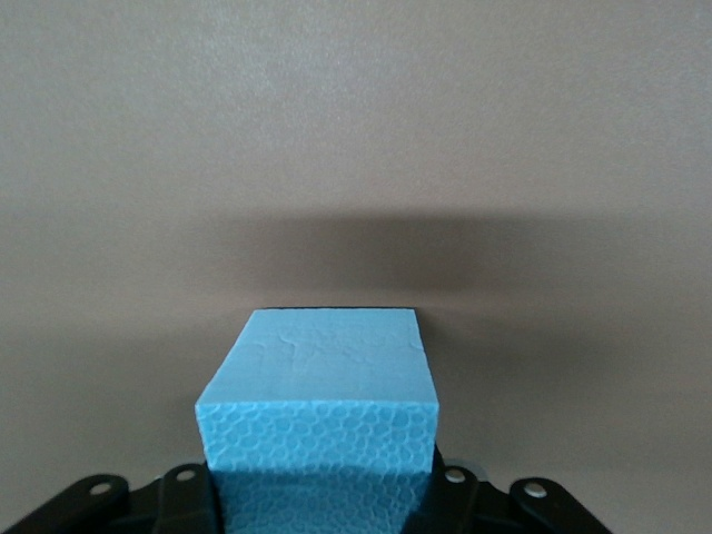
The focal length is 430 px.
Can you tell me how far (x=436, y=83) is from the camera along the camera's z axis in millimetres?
139

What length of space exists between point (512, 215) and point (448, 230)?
0.023 metres

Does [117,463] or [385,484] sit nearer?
[385,484]

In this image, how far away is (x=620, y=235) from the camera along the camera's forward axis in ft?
0.508

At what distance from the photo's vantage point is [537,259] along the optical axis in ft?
0.517

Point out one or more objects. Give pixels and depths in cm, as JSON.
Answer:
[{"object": "blue block", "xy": [320, 388], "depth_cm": 10.7}]

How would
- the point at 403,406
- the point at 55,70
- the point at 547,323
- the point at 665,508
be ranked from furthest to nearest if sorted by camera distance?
the point at 665,508 → the point at 547,323 → the point at 55,70 → the point at 403,406

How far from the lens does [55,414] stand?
0.575ft

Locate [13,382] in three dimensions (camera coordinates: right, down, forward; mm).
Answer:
(-138, 44, 171)

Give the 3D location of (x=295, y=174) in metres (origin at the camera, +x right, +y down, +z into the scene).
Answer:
(-0.022, -0.033, 0.148)

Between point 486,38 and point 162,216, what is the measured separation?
0.123 meters

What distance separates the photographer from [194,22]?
0.133m

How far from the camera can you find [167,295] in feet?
0.526

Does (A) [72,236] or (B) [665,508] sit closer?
(A) [72,236]

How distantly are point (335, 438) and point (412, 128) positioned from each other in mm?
99

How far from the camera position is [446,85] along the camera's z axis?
0.139 m

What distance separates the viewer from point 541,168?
0.485 feet

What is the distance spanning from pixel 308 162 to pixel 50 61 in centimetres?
8.7
